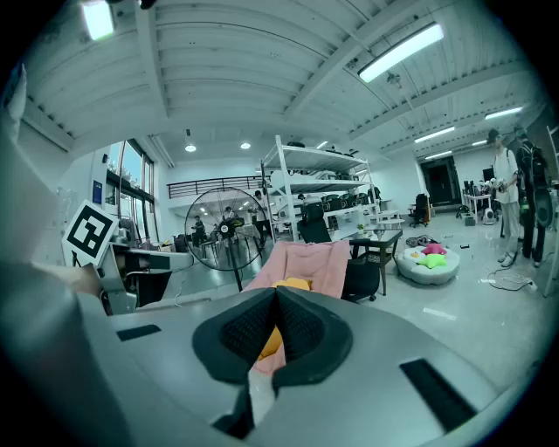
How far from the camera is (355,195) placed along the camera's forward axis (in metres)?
2.235

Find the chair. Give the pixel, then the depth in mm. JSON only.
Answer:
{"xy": [307, 262], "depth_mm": 893}

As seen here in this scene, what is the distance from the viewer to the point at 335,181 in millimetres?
1731

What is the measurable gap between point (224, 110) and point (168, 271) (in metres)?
2.463

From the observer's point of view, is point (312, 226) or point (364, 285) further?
point (312, 226)

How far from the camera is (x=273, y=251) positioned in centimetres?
109.5

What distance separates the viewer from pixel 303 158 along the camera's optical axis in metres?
1.790

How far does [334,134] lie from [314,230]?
2.857 m

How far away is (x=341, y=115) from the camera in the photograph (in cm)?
214.5

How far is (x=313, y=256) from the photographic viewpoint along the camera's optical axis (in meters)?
0.877

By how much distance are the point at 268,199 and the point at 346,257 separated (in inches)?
55.96

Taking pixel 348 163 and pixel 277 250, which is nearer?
pixel 277 250

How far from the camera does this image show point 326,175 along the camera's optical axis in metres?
1.968

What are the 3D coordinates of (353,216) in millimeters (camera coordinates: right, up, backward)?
(1498, 67, -2354)

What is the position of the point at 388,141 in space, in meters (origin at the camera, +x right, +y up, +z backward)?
(3.567, 2.505, -3.079)

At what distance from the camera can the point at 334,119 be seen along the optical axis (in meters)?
2.260

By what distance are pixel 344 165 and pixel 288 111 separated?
142.0 cm
